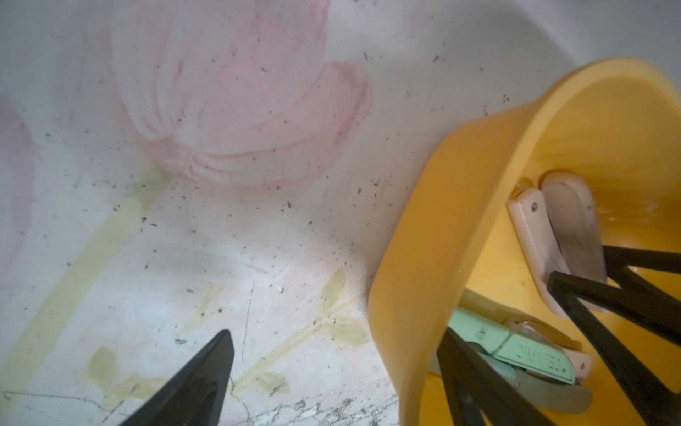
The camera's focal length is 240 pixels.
Query: From the camera's point of view, is the spot at (57, 282) or the pale pink folding fruit knife @ (534, 242) farther away?
Result: pale pink folding fruit knife @ (534, 242)
Query: Which is closest to the camera between the spot at (297, 71) and the spot at (589, 230)?
Result: spot at (297, 71)
Query: depth check: the spot at (119, 320) vs the spot at (480, 351), which is farther
Result: spot at (480, 351)
Query: From where this photo was taken, how far away is the spot at (252, 364)? In metres, please. Number only.
Result: 0.128
